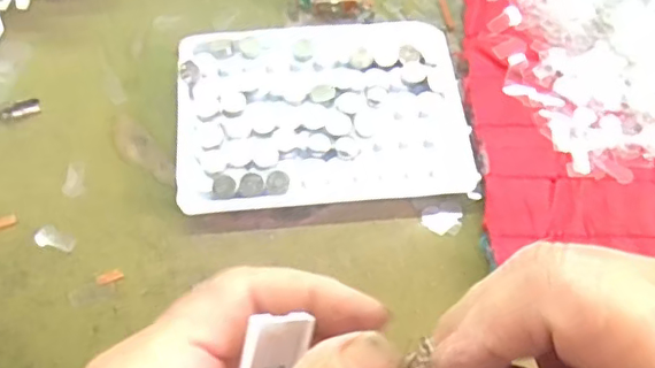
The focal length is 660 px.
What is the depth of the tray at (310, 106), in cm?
30.9
